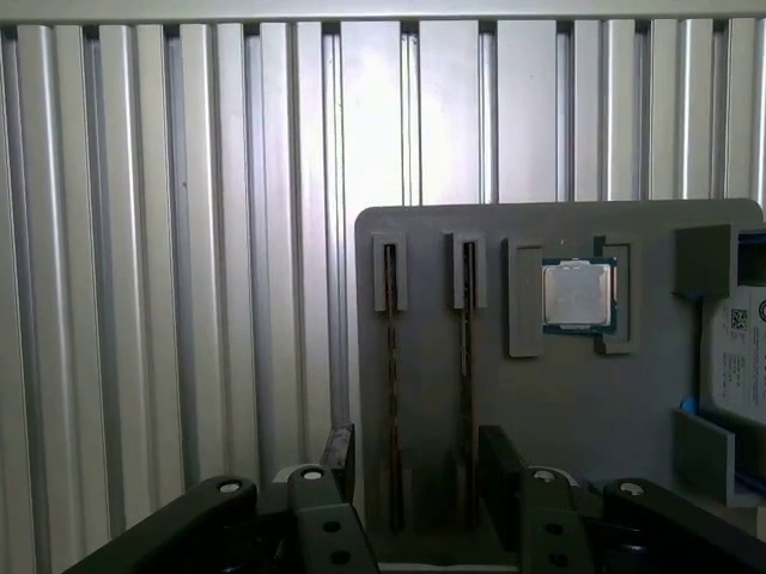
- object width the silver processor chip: 3.2 centimetres
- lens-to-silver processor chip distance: 22.6 centimetres
